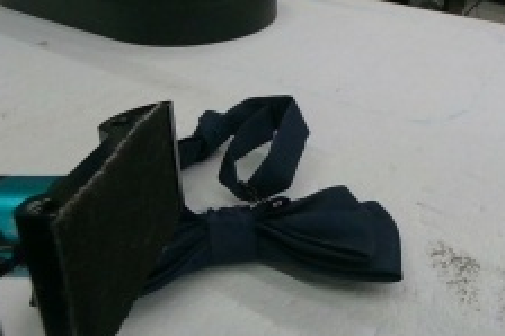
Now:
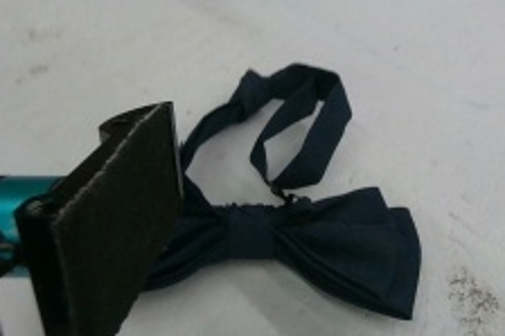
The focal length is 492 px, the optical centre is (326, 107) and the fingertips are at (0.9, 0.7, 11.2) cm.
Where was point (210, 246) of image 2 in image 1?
[192, 247]
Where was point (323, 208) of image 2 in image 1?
[299, 205]
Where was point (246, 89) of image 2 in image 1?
[206, 125]
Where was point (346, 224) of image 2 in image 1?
[323, 212]
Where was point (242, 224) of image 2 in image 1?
[222, 223]
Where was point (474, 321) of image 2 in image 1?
[461, 281]
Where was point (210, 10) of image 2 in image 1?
[157, 81]
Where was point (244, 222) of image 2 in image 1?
[224, 220]
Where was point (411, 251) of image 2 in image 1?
[388, 229]
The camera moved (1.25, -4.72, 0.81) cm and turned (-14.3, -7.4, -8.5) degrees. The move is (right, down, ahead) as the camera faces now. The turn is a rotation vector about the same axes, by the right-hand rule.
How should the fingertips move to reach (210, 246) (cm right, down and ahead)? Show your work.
Same point in image 1: (192, 247)
Lens distortion: small
Without the rotation = (192, 247) rotated by (14.3, 7.4, 8.5) degrees = (253, 104)
Shift in y = 104 − 246 = -142 px
Pixels from centre = 104 − 107 = -3 px
Depth = (focal length × move down − pixels from centre × move ahead) ÷ shift = (492 × (-4.72) − (-3) × 0.81) ÷ (-142) = (-2322.24 − (-2.43)) ÷ (-142) = -2319.81 ÷ (-142) = 16.3 cm
Right of the camera = (x − centre x) × depth ÷ focal length = (210 − 326) × 16.3 ÷ 492 = -3.8 cm
Down from the camera = (y − centre y) × depth ÷ focal length = (246 − 107) × 16.3 ÷ 492 = 4.6 cm
From the fingertips = (right, down, depth) − fingertips = (-3.8, 4.6, 16.3) − (0.9, 0.7, 11.2) = (-4.7, 3.9, 5.1) cm
Between the fingers? no
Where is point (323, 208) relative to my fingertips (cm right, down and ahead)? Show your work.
Same point in image 1: (299, 205)
Lens distortion: small
Without the rotation = (299, 205) rotated by (14.3, 7.4, 8.5) degrees = (358, 81)
Shift in y = 81 − 208 = -127 px
Pixels from centre = 81 − 107 = -26 px
Depth = (focal length × move down − pixels from centre × move ahead) ÷ shift = (492 × (-4.72) − (-26) × 0.81) ÷ (-127) = (-2322.24 − (-21.06)) ÷ (-127) = -2301.18 ÷ (-127) = 18.1 cm
Right of the camera = (x − centre x) × depth ÷ focal length = (323 − 326) × 18.1 ÷ 492 = -0.1 cm
Down from the camera = (y − centre y) × depth ÷ focal length = (208 − 107) × 18.1 ÷ 492 = 3.7 cm
From the fingertips = (right, down, depth) − fingertips = (-0.1, 3.7, 18.1) − (0.9, 0.7, 11.2) = (-1.0, 3.0, 6.9) cm
Between the fingers? no
